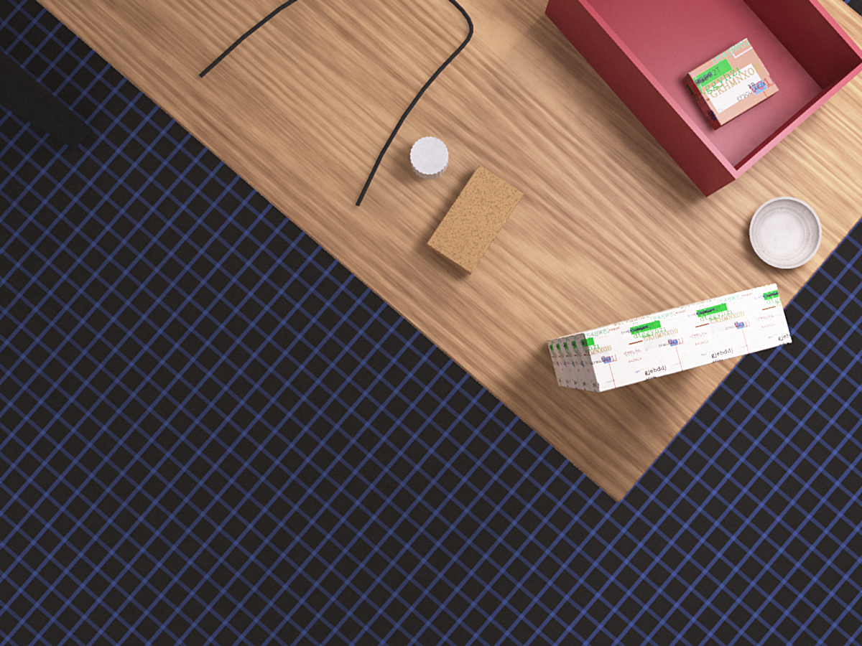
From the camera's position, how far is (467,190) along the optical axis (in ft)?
3.948

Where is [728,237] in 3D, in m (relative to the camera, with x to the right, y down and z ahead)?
(0.361, -0.104, 1.228)

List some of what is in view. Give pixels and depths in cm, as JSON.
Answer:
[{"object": "box", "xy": [474, 219], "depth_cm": 120.2}, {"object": "bowl", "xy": [785, 232], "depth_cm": 122.4}]

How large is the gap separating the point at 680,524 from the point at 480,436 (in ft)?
1.472

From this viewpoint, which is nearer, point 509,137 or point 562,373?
point 562,373

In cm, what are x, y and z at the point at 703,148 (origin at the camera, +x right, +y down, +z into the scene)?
(30.3, -19.4, 112.4)

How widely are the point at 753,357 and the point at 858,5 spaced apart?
772 millimetres

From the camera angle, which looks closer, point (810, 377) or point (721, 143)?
point (721, 143)

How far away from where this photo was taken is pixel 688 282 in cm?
122.6

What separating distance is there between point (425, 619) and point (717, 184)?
4.037 feet

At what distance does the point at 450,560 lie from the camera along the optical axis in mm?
2072

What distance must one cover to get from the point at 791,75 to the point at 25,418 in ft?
5.290

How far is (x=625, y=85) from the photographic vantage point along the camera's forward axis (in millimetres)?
1186

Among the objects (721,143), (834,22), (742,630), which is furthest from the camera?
(742,630)

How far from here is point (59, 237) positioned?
210.0 cm

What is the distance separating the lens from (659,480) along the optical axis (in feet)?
6.819

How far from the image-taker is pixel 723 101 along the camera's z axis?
3.947 ft

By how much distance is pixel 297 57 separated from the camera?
1.237 meters
